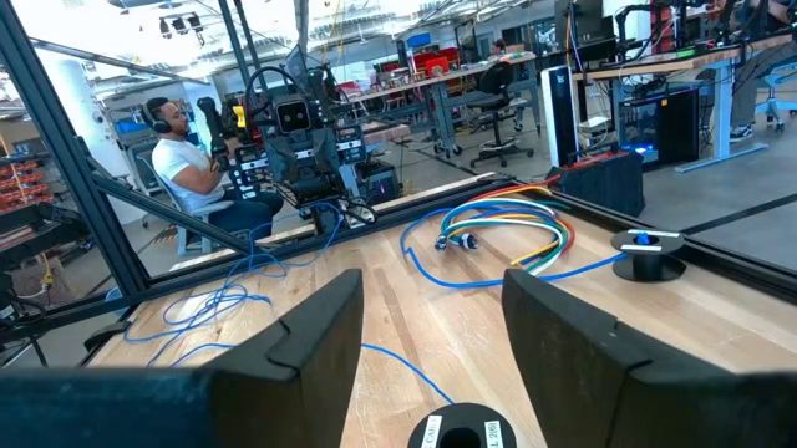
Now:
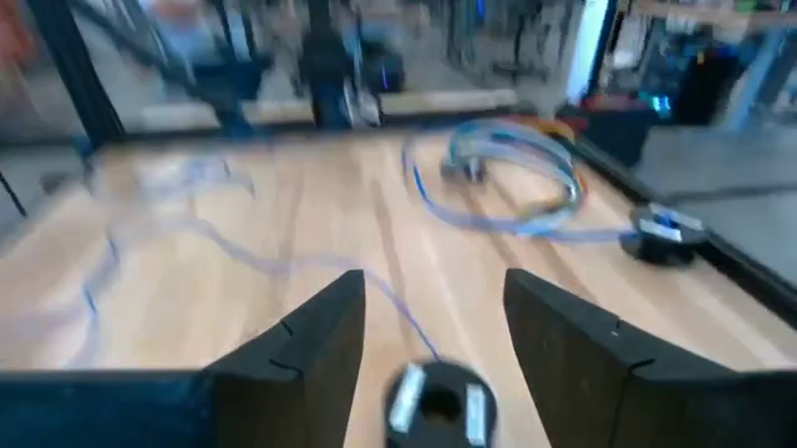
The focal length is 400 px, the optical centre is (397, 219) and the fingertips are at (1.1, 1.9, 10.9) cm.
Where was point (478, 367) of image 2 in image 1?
[497, 409]
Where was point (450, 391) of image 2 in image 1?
[468, 429]
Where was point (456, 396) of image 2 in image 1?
[474, 432]
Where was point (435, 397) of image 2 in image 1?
[455, 437]
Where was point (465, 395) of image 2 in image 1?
[481, 428]
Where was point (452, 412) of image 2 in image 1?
[472, 446]
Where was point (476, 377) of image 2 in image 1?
[492, 412]
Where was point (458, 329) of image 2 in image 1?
[477, 384]
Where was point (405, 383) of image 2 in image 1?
[425, 430]
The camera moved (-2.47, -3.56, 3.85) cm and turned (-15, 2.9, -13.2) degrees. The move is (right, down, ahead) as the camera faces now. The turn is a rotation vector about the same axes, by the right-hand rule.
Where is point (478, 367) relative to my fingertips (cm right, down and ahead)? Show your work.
Same point in image 1: (497, 409)
Lens distortion: small
Without the rotation = (497, 409) rotated by (15, -2.9, 13.2) degrees = (438, 306)
Disparity in y = 306 − 367 = -61 px
Pixels from centre = 306 − 219 = 87 px
Depth = (focal length × move down − pixels from centre × move ahead) ÷ disparity = (400 × (-3.56) − 87 × 3.85) ÷ (-61) = (-1424 − 334.95) ÷ (-61) = -1758.95 ÷ (-61) = 28.8 cm
Right of the camera = (x − centre x) × depth ÷ focal length = (478 − 397) × 28.8 ÷ 400 = 5.8 cm
Down from the camera = (y − centre y) × depth ÷ focal length = (367 − 219) × 28.8 ÷ 400 = 10.7 cm
From the fingertips = (right, down, depth) − fingertips = (5.8, 10.7, 28.8) − (1.1, 1.9, 10.9) = (4.7, 8.8, 17.9) cm
Between the fingers? no
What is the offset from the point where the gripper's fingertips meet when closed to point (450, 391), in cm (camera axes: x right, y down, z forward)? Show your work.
Same point in image 1: (468, 429)
Lens distortion: small
Without the rotation = (468, 429) rotated by (15, -2.9, 13.2) degrees = (408, 316)
Disparity in y = 316 − 391 = -75 px
Pixels from centre = 316 − 219 = 97 px
Depth = (focal length × move down − pixels from centre × move ahead) ÷ disparity = (400 × (-3.56) − 97 × 3.85) ÷ (-75) = (-1424 − 373.45) ÷ (-75) = -1797.45 ÷ (-75) = 24.0 cm
Right of the camera = (x − centre x) × depth ÷ focal length = (450 − 397) × 24.0 ÷ 400 = 3.2 cm
Down from the camera = (y − centre y) × depth ÷ focal length = (391 − 219) × 24.0 ÷ 400 = 10.3 cm
From the fingertips = (right, down, depth) − fingertips = (3.2, 10.3, 24.0) − (1.1, 1.9, 10.9) = (2.1, 8.4, 13.1) cm
Between the fingers? no
